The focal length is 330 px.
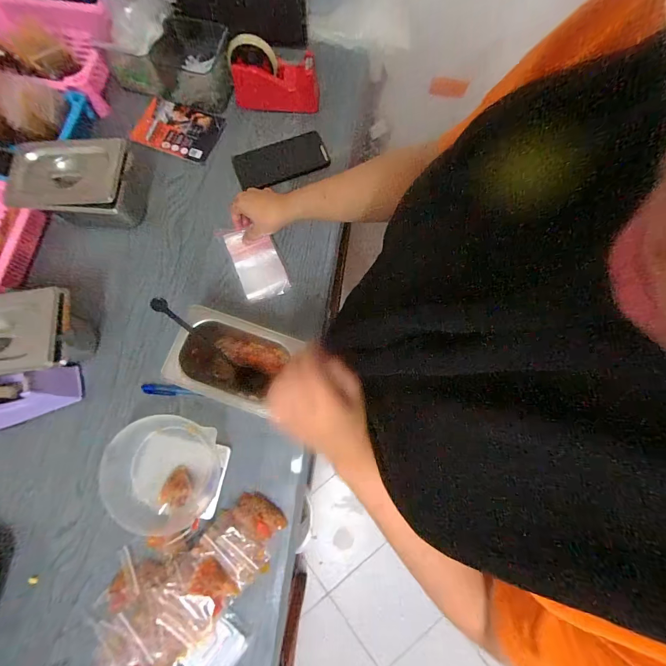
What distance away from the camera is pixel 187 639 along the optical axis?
419mm

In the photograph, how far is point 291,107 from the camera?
0.642 metres

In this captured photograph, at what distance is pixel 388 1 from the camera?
70.3 cm

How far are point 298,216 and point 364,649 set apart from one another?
1454 millimetres

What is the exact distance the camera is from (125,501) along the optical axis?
45.7 centimetres

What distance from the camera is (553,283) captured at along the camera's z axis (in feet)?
0.867

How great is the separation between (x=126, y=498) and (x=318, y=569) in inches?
39.21

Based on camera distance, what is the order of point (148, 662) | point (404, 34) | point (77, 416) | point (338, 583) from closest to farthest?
point (148, 662), point (77, 416), point (404, 34), point (338, 583)

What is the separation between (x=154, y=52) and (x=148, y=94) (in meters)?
0.089

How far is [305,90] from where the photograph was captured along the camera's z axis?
2.004 feet

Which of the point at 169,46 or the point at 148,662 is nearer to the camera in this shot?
the point at 148,662

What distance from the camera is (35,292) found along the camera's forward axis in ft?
1.502

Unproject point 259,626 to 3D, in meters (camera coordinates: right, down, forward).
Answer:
(-0.105, 0.418, 0.471)

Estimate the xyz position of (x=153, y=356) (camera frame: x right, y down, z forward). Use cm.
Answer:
(-28.8, 3.8, 53.0)

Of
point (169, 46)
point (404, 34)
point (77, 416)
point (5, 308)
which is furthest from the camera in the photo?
point (404, 34)

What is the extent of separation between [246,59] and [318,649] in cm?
163.5

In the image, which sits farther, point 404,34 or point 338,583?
point 338,583

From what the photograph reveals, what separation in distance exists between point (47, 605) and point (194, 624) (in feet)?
0.769

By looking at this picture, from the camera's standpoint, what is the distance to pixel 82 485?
50.1 centimetres

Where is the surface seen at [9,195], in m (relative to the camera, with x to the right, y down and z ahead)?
(-0.470, -0.200, 0.480)

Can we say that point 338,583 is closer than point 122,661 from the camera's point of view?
No

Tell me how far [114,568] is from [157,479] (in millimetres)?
136

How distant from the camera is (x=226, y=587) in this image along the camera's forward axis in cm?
43.7
